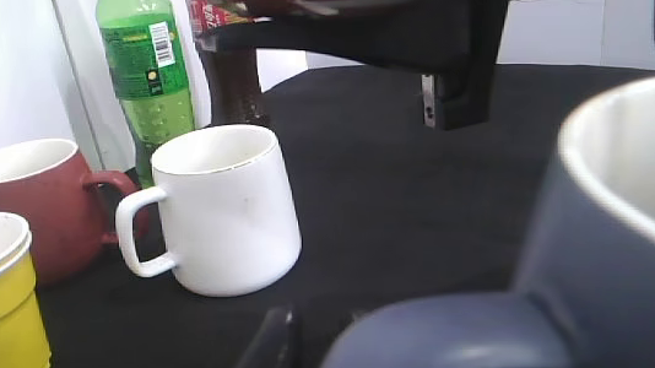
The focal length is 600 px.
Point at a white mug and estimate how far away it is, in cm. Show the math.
Position in the image: (222, 193)
Edge pixels: (118, 234), (291, 197)
Span in pixels = √((291 - 118)² + (234 - 197)²) = 177 px
True span ≈ 11.0 cm
Distance from the camera = focal length × true span / span in pixels = 600 × 11.0 / 177 = 37.3 cm
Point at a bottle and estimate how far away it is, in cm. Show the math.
Position in the image: (135, 15)
Edge pixels: (107, 55), (177, 38)
Span in pixels = √((177 - 107)² + (55 - 38)²) = 72 px
True span ≈ 5.7 cm
Distance from the camera = focal length × true span / span in pixels = 600 × 5.7 / 72 = 47.5 cm
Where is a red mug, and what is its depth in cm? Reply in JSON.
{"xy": [42, 180], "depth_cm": 39.9}
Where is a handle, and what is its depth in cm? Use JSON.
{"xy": [153, 194], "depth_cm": 36.5}
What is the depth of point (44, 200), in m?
0.401
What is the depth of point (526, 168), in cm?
48.7
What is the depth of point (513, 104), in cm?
63.0
